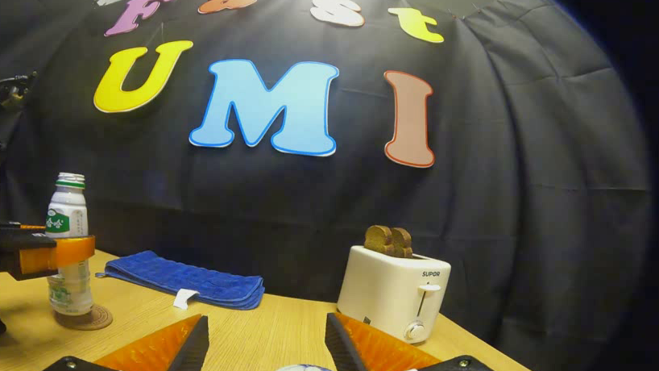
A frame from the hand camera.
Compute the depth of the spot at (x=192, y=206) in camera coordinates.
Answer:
The estimated depth of the spot at (x=192, y=206) from the camera is 21.1 in.
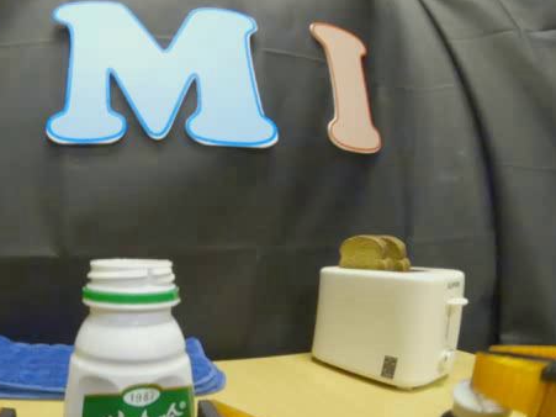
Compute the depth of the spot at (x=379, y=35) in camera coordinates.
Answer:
The estimated depth of the spot at (x=379, y=35) from the camera is 35.9 in.
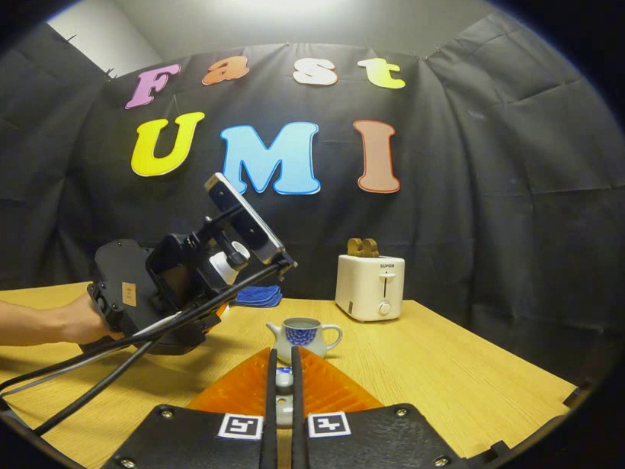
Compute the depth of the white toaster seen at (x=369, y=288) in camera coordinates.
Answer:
The estimated depth of the white toaster seen at (x=369, y=288) from the camera is 19.9 in.
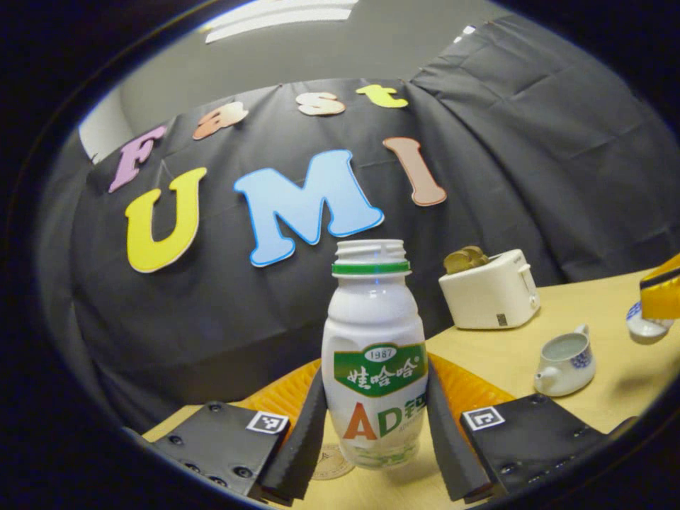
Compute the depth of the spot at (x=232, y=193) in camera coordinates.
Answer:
The estimated depth of the spot at (x=232, y=193) from the camera is 23.9 in.
